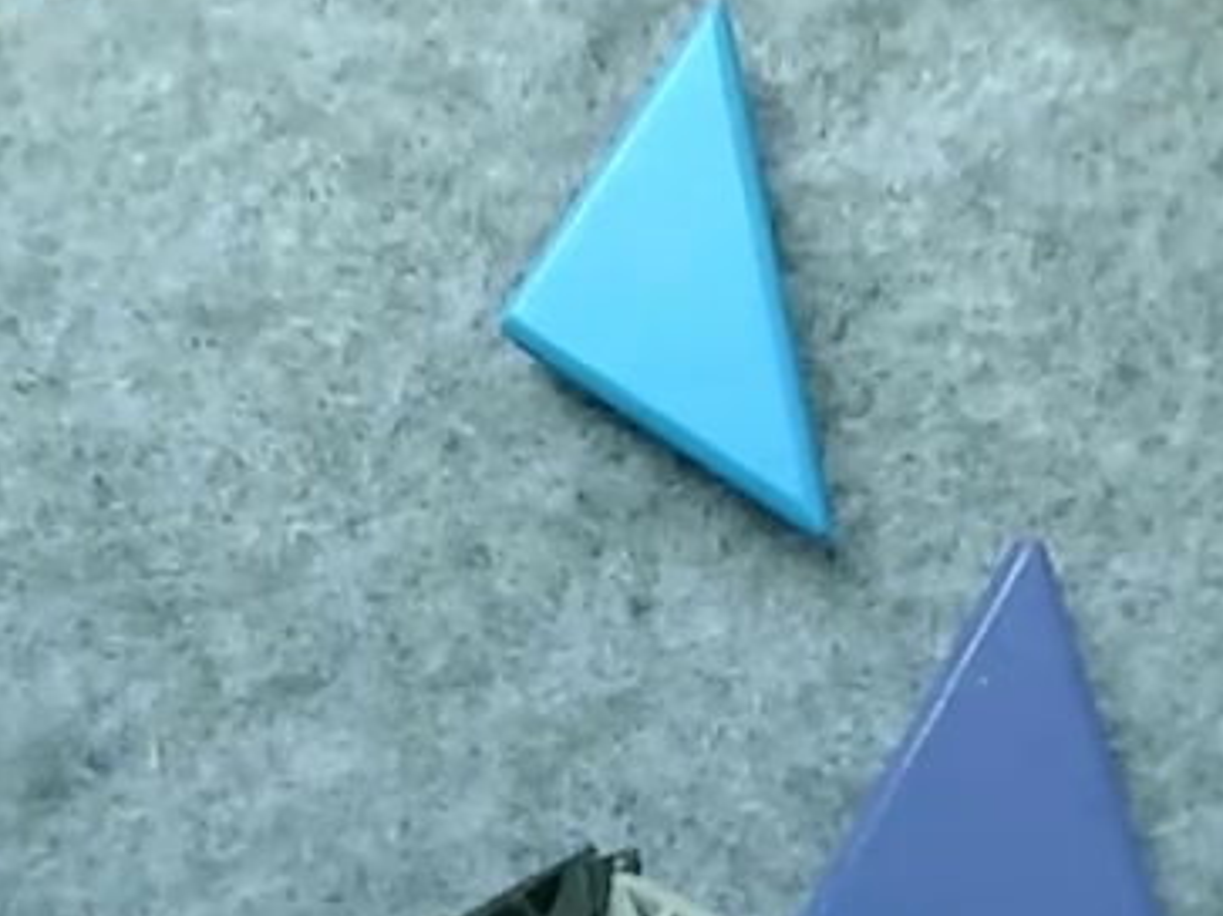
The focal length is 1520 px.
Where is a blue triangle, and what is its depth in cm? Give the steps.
Pixel: (648, 304)
Edge pixels: (502, 322), (776, 268)
Apparent span = √((776 - 502)² + (322 - 268)²) = 279 px
True span ≈ 2.4 cm
Depth = focal length · true span / apparent span = 1520 · 2.4 / 279 = 13.1 cm
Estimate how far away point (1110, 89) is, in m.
0.131
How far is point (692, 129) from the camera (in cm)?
12.9
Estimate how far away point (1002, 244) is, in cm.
13.2
